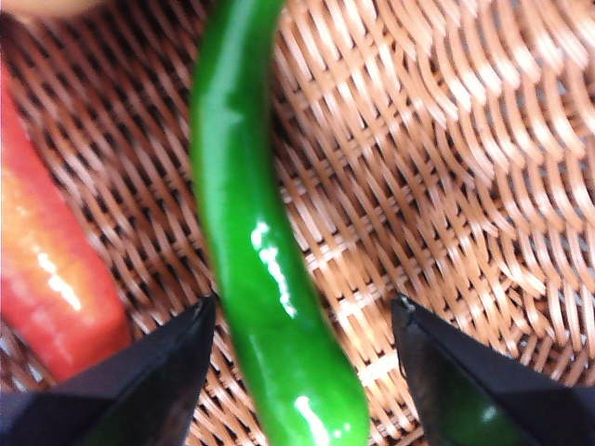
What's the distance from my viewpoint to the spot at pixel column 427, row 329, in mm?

105 mm

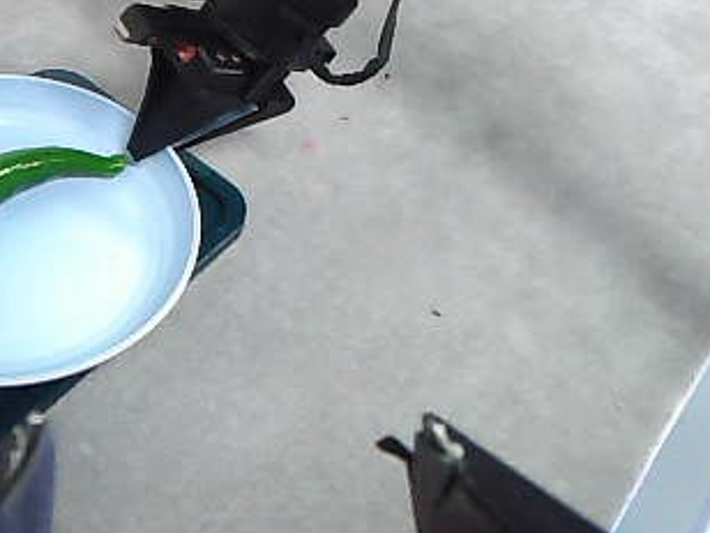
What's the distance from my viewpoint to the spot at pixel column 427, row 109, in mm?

675 mm

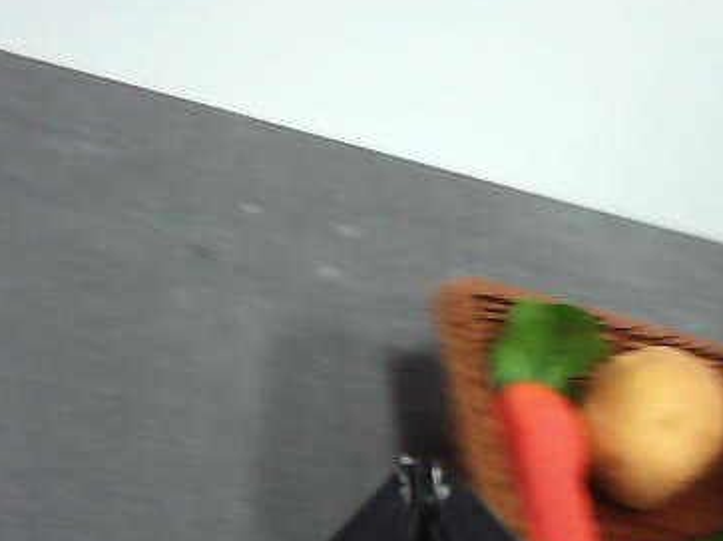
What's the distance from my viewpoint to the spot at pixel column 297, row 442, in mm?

372 mm

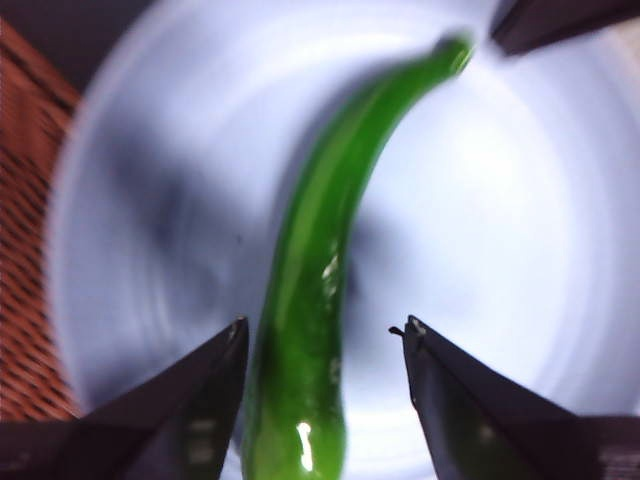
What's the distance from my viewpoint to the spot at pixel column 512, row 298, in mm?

184 mm

